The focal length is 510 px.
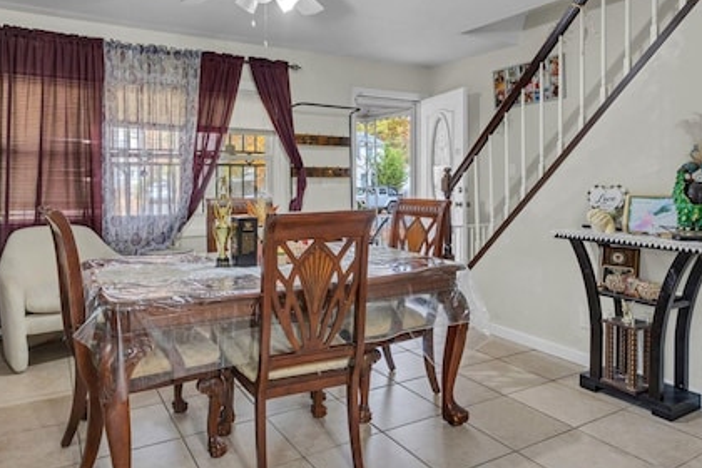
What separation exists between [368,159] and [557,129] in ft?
10.8

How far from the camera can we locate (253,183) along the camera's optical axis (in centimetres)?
483

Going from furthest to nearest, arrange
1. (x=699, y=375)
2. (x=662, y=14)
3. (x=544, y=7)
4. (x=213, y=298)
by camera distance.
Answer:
(x=544, y=7), (x=662, y=14), (x=699, y=375), (x=213, y=298)

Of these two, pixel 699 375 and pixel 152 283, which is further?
pixel 699 375

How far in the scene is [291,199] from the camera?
4.99 metres

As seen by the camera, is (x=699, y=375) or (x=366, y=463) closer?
(x=366, y=463)

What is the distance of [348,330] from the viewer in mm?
2294

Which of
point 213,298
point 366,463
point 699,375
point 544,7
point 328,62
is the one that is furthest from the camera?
point 328,62

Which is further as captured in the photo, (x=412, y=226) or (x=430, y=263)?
(x=412, y=226)

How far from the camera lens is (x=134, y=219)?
409 cm

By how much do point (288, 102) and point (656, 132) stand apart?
307 cm

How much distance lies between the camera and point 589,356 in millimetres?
3338

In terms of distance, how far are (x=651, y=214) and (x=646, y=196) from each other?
0.39ft

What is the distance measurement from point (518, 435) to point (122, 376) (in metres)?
1.80

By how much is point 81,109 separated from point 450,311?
3.23 metres

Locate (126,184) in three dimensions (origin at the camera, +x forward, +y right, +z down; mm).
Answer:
(4057, -1853, -411)

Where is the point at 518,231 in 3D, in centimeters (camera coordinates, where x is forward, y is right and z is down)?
(375, 121, -3)

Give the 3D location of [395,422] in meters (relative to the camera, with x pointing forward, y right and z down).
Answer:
(2.61, 0.21, 0.93)

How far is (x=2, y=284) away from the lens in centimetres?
319

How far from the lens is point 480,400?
2.89 metres

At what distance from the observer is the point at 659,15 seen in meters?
3.42

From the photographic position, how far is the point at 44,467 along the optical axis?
2.15 metres

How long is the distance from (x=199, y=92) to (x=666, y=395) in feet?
12.9
